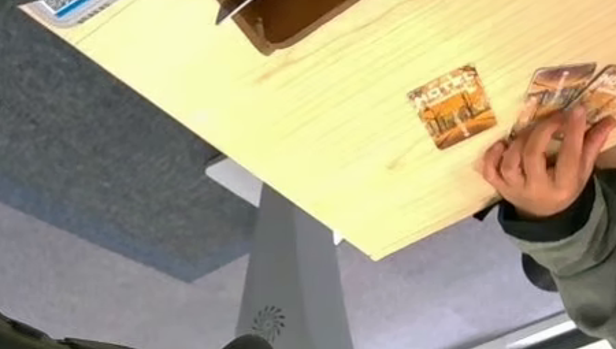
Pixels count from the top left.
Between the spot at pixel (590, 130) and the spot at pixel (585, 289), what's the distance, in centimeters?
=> The Euclidean distance from the spot at pixel (590, 130) to the spot at pixel (585, 289) measures 20.4 cm.
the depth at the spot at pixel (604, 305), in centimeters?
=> Relative to the camera, the spot at pixel (604, 305) sits at a depth of 67.0 cm.
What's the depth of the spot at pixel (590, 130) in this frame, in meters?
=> The camera is separated from the spot at pixel (590, 130) by 0.575 m.
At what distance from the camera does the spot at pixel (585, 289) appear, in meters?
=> Looking through the camera, the spot at pixel (585, 289) is about 0.675 m away.
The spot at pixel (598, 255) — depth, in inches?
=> The range from the camera to the spot at pixel (598, 255) is 25.8 in.
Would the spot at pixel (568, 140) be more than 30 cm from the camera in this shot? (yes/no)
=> Yes.
